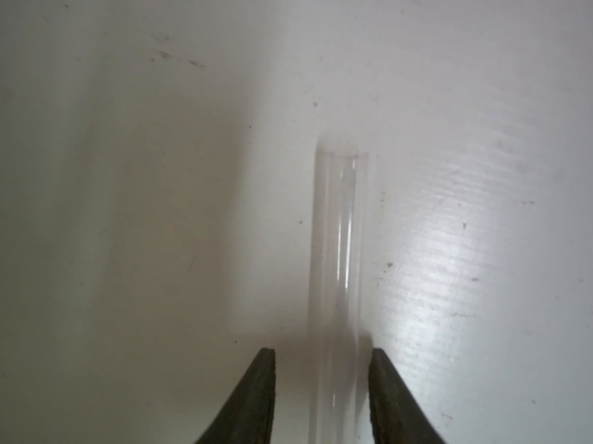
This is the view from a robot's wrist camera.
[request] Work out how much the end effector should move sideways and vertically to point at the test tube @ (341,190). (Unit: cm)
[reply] 0.7 cm right, 5.5 cm up
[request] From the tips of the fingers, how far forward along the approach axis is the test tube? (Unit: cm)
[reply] around 2.7 cm
